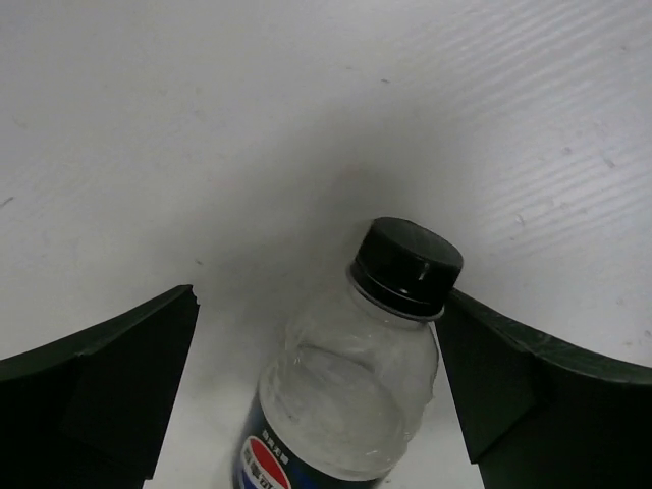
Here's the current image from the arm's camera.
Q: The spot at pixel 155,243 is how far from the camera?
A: It's about 16 cm away.
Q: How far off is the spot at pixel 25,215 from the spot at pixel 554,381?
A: Best guess: 19 cm.
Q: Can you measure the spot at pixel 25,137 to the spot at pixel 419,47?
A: It comes to 14 cm.
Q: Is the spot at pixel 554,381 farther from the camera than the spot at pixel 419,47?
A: no
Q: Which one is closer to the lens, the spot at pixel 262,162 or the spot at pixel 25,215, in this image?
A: Closer: the spot at pixel 262,162
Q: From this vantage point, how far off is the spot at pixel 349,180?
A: The spot at pixel 349,180 sits about 13 cm away.
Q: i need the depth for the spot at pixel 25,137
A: Approximately 14 cm.
